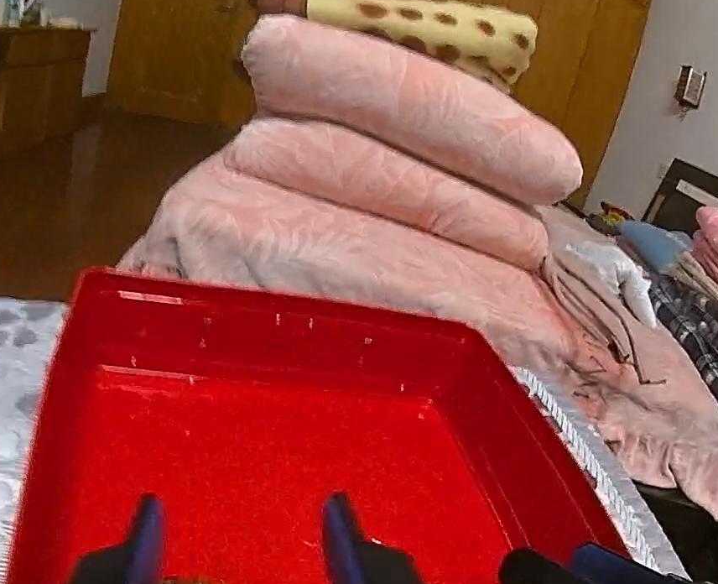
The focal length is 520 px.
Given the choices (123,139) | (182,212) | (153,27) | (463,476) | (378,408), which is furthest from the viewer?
(153,27)

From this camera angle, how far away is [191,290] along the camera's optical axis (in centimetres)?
26.9

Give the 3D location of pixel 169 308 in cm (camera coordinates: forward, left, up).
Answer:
(26.8, 10.3, -0.8)

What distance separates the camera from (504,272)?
937 mm

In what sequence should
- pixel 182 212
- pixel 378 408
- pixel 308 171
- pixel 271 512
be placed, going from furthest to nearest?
pixel 308 171
pixel 182 212
pixel 378 408
pixel 271 512

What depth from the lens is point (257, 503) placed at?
0.767ft

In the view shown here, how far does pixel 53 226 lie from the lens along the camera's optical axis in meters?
1.442

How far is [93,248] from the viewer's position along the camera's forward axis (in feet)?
4.578

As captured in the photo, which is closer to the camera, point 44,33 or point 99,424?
point 99,424

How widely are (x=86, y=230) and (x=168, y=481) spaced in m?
1.515

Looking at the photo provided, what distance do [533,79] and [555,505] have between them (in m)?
3.362

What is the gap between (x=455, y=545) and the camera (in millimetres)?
255

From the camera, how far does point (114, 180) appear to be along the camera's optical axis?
196.2 centimetres

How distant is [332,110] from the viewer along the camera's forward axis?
0.857 metres

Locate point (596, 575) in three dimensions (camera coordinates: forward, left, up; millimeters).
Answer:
(170, -103, -105)

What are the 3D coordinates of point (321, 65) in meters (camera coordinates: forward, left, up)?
(0.813, 0.045, 0.382)

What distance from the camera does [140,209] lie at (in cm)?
176.4

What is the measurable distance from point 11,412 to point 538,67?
3490 millimetres

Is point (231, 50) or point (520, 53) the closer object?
point (520, 53)

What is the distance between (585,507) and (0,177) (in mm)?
2156

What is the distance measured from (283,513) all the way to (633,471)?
34.45 inches

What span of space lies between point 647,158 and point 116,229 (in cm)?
293.1

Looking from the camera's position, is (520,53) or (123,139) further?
(123,139)
